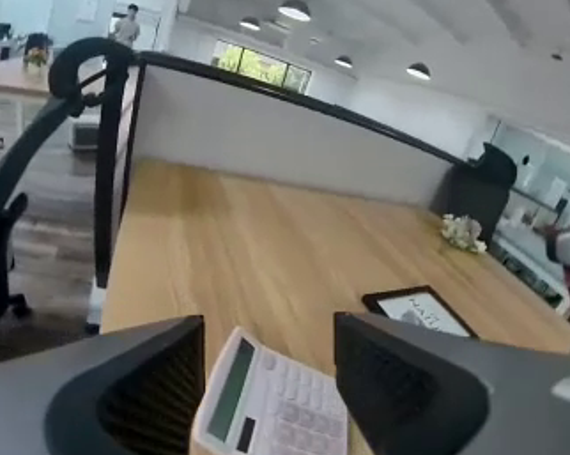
the spot at x=439, y=170 z-depth - 1118 millimeters
the spot at x=356, y=250 depth (from camera) - 596 millimeters
the spot at x=231, y=328 depth value - 310 millimeters
the spot at x=48, y=298 depth value - 918 millimeters
the spot at x=448, y=9 to the spot at x=269, y=356 depth separation - 3554 millimeters
the spot at x=48, y=227 camera range - 1214 millimeters
